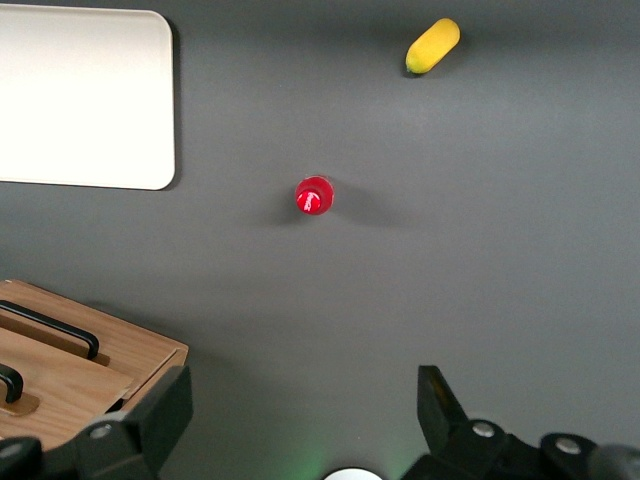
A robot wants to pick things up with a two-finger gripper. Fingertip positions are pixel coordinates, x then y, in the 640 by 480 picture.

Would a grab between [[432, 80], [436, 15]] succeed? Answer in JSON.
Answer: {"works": true}

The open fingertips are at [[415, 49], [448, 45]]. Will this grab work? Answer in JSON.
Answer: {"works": false, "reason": "too_narrow"}

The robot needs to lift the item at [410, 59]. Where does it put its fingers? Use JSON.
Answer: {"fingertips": [[415, 32], [444, 65]]}

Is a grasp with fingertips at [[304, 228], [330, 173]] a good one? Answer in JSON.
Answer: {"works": true}

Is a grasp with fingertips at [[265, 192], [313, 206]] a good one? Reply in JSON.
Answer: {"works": false, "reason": "finger_hits_object"}

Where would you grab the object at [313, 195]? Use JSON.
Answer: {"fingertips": [[286, 198], [335, 199]]}

